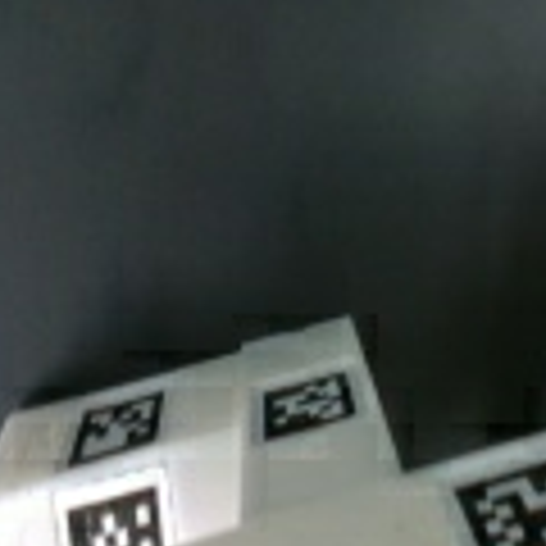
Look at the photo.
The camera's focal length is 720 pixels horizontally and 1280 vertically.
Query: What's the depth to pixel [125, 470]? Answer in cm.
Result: 15.2 cm
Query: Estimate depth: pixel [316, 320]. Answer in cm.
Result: 19.6 cm
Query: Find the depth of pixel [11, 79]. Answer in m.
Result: 0.186 m
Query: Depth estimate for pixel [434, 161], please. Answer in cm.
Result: 19.2 cm
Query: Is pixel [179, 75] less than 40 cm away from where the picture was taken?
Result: yes
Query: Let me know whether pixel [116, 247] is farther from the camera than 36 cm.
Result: no
